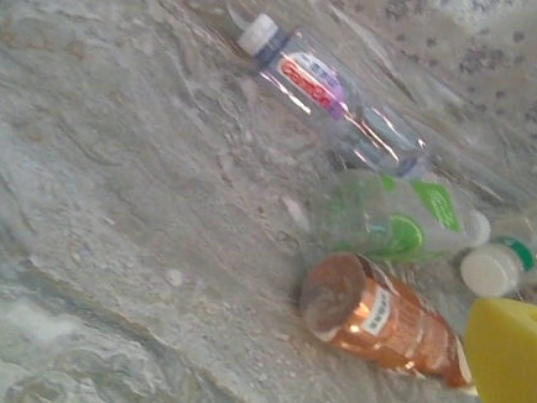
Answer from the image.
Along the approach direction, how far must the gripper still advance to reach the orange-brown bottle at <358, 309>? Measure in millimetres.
147 millimetres in the pointing direction.
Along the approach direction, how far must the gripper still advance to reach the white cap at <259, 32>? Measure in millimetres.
307 millimetres in the pointing direction.
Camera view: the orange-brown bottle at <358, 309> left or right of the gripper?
The answer is right.
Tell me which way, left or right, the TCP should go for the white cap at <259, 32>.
Confirmed: right.
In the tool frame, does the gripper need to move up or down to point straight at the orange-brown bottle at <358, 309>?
You'd move down.
